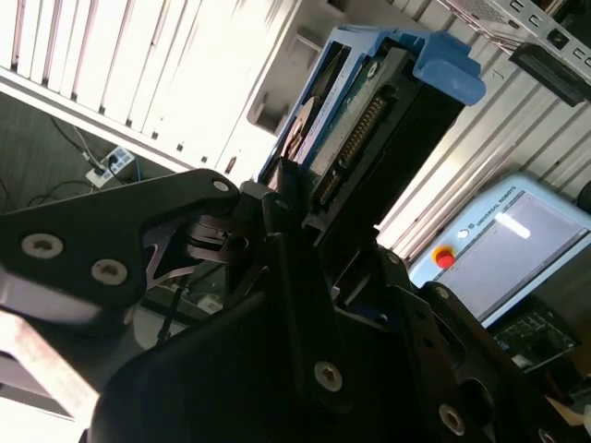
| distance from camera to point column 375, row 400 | 7 cm |
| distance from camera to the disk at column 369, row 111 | 11 cm |
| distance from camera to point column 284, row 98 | 51 cm |
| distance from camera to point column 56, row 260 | 7 cm |
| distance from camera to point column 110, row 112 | 53 cm |
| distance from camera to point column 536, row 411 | 9 cm |
